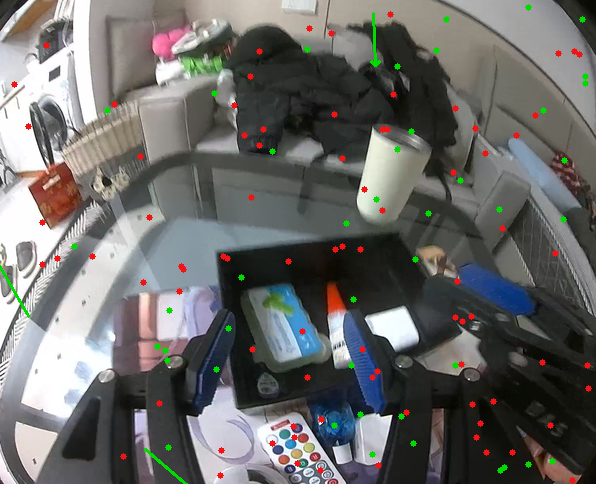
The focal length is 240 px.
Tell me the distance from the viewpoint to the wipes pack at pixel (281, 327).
Roughly 7.7 inches from the viewpoint.
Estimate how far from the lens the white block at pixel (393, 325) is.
8.0 inches or so.
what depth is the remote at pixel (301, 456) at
Its depth is about 5.3 inches.
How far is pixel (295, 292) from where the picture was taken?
About 9.3 inches from the camera.
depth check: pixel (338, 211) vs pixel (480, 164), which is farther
Pixel (480, 164) is farther.
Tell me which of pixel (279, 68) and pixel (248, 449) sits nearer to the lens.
Pixel (248, 449).
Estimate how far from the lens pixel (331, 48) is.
31.4 inches, roughly.
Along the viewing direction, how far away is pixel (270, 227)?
Around 13.1 inches.
